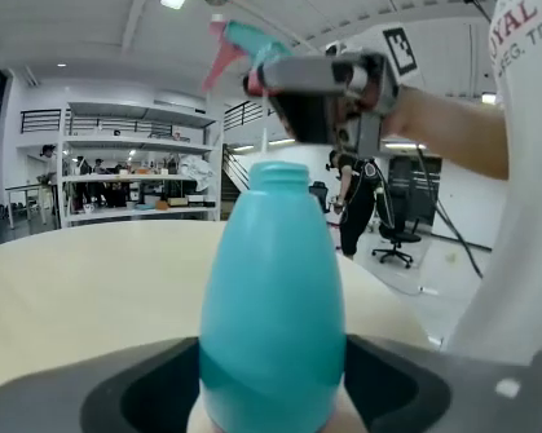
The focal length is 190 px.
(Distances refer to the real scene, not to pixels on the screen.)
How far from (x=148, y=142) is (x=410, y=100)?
260.8cm

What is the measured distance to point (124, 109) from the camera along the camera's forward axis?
6.310ft

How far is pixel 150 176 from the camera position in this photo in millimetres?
2143

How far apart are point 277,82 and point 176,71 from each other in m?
3.682

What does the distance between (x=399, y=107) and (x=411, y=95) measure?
2.2 cm

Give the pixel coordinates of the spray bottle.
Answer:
(273, 313)

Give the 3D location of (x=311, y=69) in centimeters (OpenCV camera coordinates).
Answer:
(3.6, -13.5, 15.8)

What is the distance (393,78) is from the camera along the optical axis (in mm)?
169

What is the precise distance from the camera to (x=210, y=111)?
119.60 inches

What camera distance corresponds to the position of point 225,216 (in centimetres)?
388.7

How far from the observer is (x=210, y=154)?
303.1cm

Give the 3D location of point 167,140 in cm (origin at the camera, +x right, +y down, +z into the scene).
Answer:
(-125.9, -96.7, 219.8)

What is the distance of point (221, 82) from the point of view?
3.026 meters

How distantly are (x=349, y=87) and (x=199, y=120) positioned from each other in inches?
115.16

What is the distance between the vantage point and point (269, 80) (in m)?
0.162
